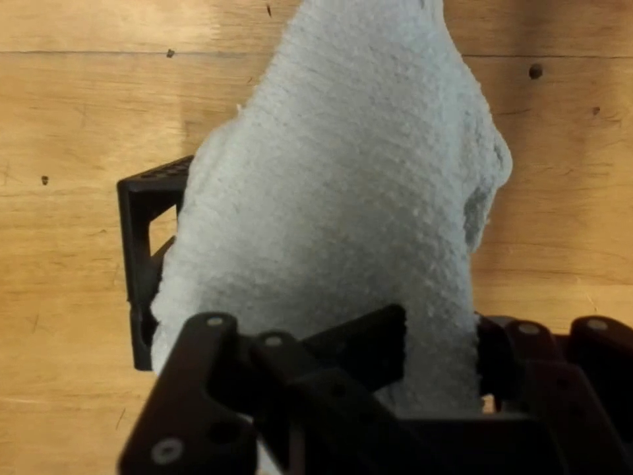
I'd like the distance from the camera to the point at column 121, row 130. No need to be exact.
About 30 centimetres
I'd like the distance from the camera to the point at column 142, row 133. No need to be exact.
About 31 centimetres
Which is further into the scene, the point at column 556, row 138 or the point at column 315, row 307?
The point at column 556, row 138
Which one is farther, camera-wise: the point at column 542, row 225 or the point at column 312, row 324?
The point at column 542, row 225
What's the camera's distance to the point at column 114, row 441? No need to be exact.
About 36 centimetres
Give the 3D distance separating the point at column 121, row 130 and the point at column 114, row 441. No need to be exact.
About 23 centimetres
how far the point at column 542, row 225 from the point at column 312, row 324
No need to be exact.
About 24 centimetres
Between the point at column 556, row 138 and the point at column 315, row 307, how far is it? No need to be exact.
About 25 centimetres
